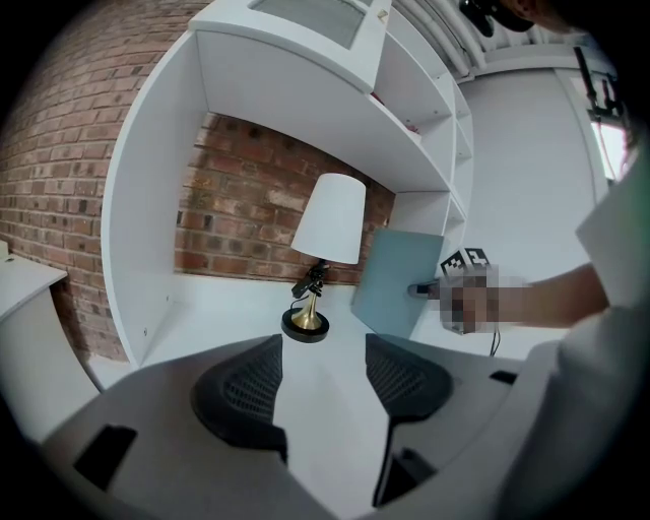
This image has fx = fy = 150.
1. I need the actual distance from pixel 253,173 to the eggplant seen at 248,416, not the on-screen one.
I can't answer that: there isn't an eggplant in the photo.
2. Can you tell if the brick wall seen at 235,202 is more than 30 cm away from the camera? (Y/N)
Y
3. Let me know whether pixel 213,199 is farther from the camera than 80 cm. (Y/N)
N
